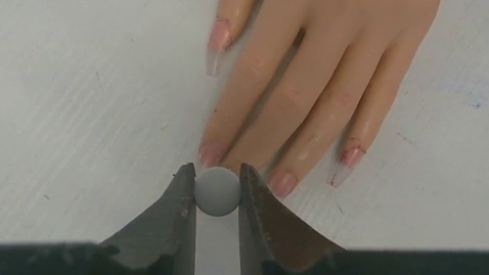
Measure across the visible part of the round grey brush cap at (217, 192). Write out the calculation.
Physical size ~ 1.5 cm
Opposite edges: (217, 168), (217, 216)
Apparent size = 216 - 168 = 48 px
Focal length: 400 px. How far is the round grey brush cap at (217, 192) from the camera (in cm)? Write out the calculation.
Depth = focal length * physical size / apparent size = 400 * 1.5 / 48 = 12.5 cm
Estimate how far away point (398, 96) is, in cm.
18.1
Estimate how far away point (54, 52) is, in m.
0.19
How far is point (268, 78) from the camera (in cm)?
16.3
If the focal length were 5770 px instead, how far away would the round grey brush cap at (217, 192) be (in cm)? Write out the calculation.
Depth = focal length * physical size / apparent size = 5770 * 1.5 / 48 = 180.3 cm
